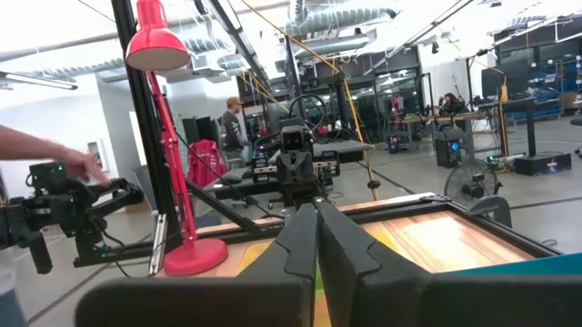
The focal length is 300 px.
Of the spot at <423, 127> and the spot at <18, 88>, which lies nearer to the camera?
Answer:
The spot at <18, 88>.
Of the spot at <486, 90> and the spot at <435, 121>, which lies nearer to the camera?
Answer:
The spot at <486, 90>.
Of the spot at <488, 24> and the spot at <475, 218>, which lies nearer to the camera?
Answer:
The spot at <475, 218>.
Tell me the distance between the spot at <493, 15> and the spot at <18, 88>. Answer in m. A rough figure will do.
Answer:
Around 8.0 m.
